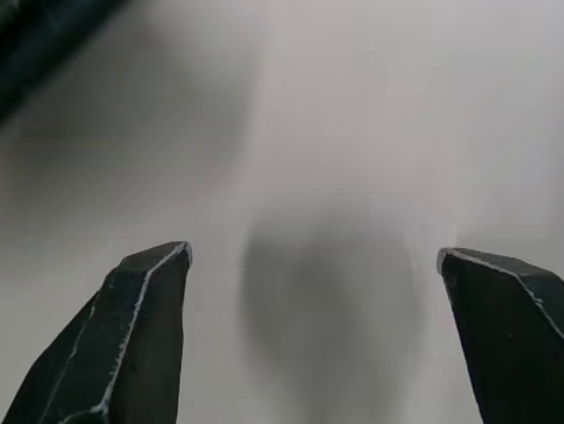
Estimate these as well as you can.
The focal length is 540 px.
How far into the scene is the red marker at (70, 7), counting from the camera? Around 0.125 m.
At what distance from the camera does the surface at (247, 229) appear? Around 0.124 m.
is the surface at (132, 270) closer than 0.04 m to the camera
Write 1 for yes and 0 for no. 0
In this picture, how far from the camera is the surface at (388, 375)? Around 0.112 m.
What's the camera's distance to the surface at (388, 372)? Around 0.112 m.
